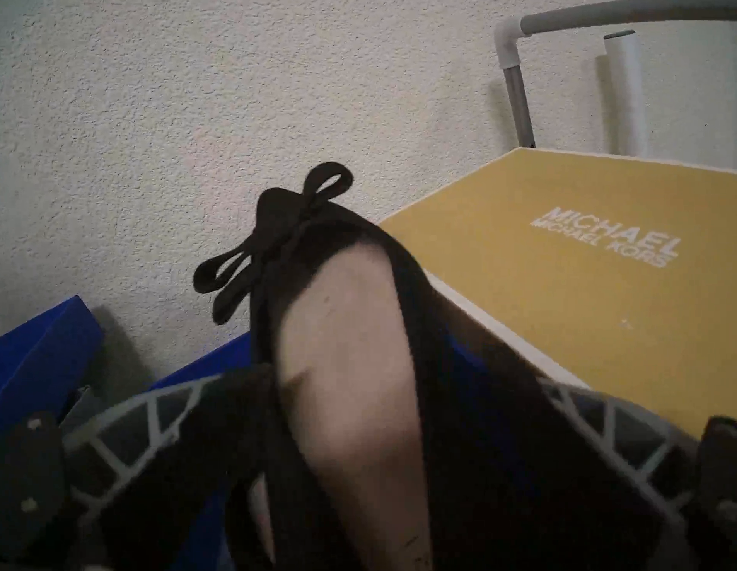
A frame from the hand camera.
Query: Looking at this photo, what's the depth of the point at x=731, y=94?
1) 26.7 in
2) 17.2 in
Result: 2) 17.2 in
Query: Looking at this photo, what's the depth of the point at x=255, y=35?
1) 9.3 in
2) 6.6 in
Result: 1) 9.3 in
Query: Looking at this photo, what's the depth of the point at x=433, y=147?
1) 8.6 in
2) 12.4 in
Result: 2) 12.4 in
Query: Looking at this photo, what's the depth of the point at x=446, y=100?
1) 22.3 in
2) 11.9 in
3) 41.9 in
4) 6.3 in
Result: 2) 11.9 in
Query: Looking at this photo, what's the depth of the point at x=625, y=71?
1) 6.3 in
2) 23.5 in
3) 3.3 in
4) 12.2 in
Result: 4) 12.2 in
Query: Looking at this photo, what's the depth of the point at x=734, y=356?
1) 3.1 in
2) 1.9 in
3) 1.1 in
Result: 1) 3.1 in
